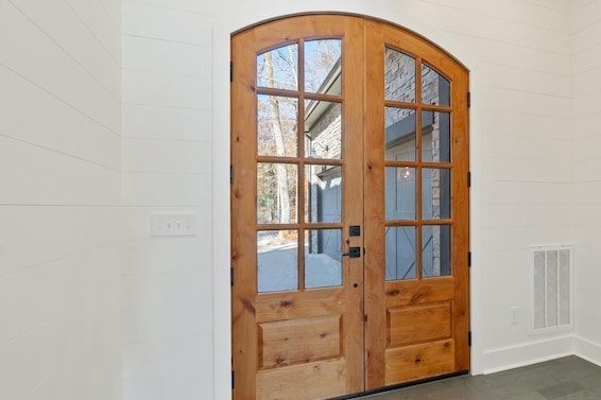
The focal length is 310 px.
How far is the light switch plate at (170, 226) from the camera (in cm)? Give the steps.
Edges: (150, 225), (195, 225)
Actual size ≈ 25.3 cm
Size in the image = 195 − 150 = 45 px
Distance = focal length × actual size ÷ size in the image = 310 × 25.3 ÷ 45 = 174.3 cm
